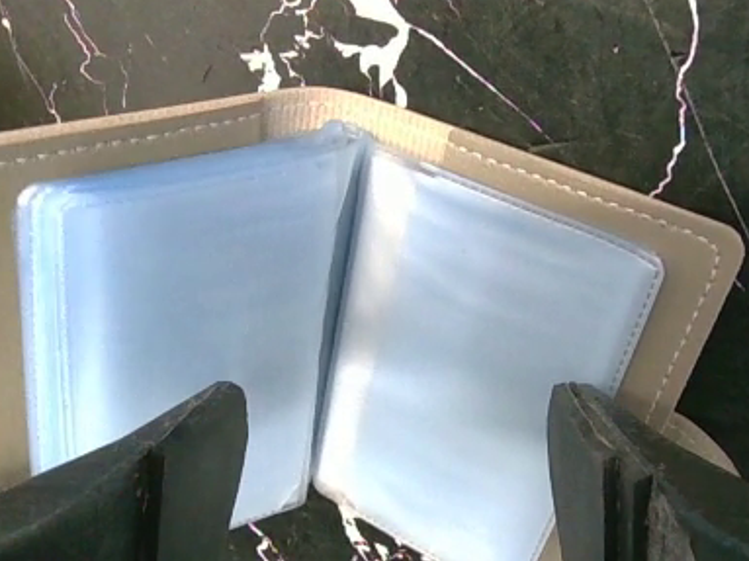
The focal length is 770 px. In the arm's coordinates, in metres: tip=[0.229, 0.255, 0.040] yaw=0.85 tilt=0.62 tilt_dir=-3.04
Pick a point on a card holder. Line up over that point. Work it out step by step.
Card holder: pixel (349, 333)
Spot straight below the gripper: (426, 365)
Offset right in the image ≈ -0.018 m
Offset up in the image ≈ 0.003 m
Image right, in the arm's axes = (cos(yaw), sin(yaw)) = (cos(0.85), sin(0.85)) = (0.660, 0.751)
Image up, in the arm's axes = (-sin(yaw), cos(yaw)) = (-0.751, 0.660)
Move = offset right × image right + offset up × image up = -0.018 × (0.660, 0.751) + 0.003 × (-0.751, 0.660) = (-0.014, -0.012) m
Target = tip + move = (0.229, 0.255) + (-0.014, -0.012) = (0.215, 0.243) m
Length of the move = √((-0.014)² + (-0.012)²) = 0.018 m
Already lined up (within 0.02 m)? 0.018 < 0.02, so yes
